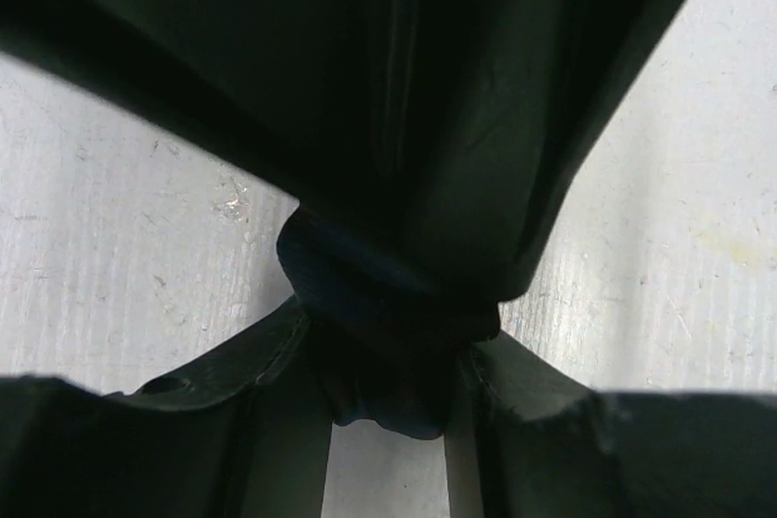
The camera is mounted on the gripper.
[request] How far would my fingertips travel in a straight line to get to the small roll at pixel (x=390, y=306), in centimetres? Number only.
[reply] 5.2
